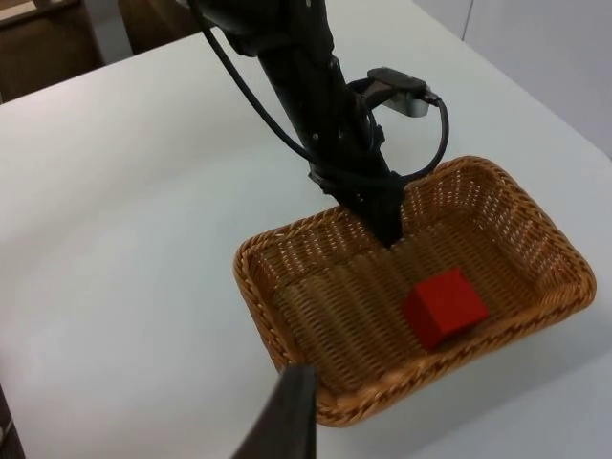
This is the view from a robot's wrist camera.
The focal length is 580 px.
How wide is the red cube where the fingers would close on it in cm? Round it. Reply in plain English.
It measures about 7cm.
Estimate how far from the lens the red cube is. Measure in cm. Round it. Reply in plain English.
Roughly 50cm.
distance from camera to the basket in cm? Round it. Reply in plain English.
It's 47cm away.
